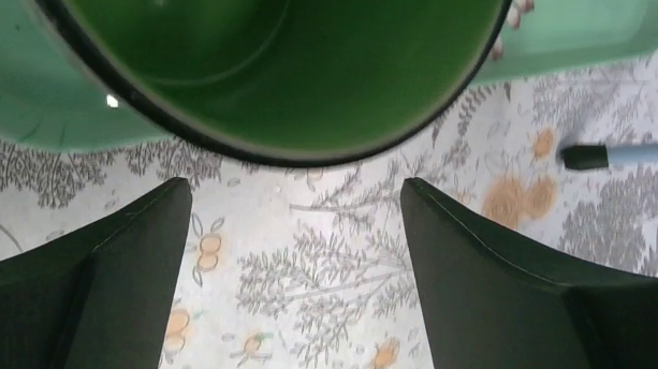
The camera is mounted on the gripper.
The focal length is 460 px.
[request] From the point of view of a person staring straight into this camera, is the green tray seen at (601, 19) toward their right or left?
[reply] left
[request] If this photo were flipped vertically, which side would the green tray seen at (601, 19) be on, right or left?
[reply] right
